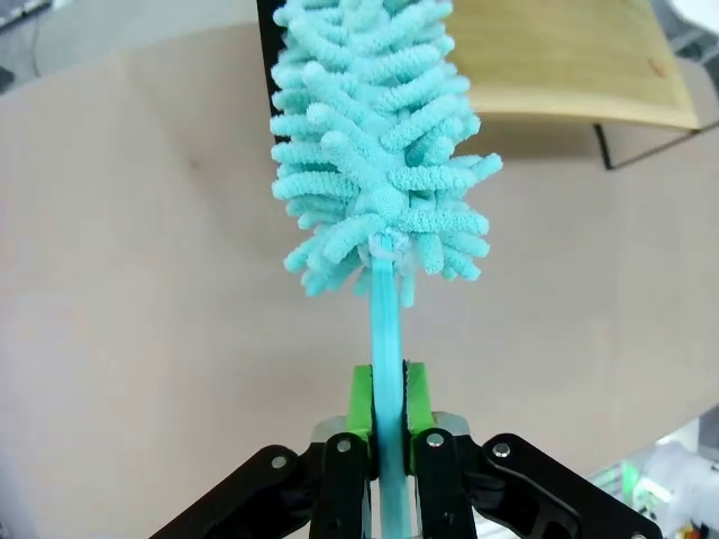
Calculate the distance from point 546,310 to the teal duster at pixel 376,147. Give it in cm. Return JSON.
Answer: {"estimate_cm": 38.3}
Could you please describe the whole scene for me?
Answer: A black gripper with green finger pads holds the handle of a fluffy light-blue duster, seen from above. Beneath it is a plain beige surface, with a pale wooden piece and a thin black metal frame near the top right. Part of some white equipment is visible in the lower right corner.
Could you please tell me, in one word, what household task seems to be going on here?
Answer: Dusting
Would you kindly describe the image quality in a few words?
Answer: Bright, but slightly soft and hazy
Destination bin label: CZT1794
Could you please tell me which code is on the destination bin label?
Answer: The destination bin label is CZT1794.
